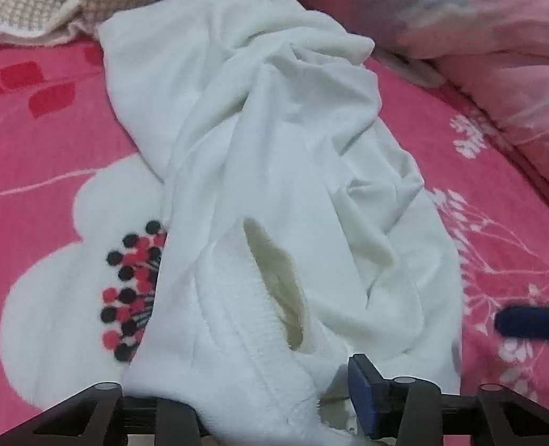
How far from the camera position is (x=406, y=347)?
0.210 meters

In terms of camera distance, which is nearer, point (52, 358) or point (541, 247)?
point (52, 358)

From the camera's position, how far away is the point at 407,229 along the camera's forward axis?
26.3cm

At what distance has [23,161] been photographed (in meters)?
0.252

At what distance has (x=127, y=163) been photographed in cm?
27.4

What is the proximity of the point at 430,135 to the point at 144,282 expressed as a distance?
31.6cm

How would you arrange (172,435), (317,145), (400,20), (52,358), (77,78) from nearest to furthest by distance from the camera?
1. (172,435)
2. (52,358)
3. (317,145)
4. (77,78)
5. (400,20)

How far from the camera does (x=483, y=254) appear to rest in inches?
12.03

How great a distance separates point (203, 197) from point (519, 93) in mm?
364

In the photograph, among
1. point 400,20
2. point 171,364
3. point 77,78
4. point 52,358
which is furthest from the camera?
point 400,20

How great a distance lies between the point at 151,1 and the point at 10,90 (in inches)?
6.47

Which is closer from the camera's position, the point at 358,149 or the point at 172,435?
the point at 172,435

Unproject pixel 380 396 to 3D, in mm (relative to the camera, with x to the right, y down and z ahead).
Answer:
(29, 47, 98)

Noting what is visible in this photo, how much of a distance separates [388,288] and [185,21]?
275 millimetres

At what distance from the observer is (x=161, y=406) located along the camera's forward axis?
0.086 meters

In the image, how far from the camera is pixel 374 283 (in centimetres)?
22.1

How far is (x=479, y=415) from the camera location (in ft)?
0.266

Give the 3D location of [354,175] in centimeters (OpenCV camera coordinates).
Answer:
(5.1, -3.1, 25.2)

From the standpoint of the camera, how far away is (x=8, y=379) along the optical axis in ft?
0.553

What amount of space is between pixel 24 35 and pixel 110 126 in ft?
0.612

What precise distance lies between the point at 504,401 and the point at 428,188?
0.907 feet

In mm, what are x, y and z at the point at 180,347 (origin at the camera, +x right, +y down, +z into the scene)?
(-26, 33, 101)

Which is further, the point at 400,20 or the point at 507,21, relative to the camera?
the point at 400,20
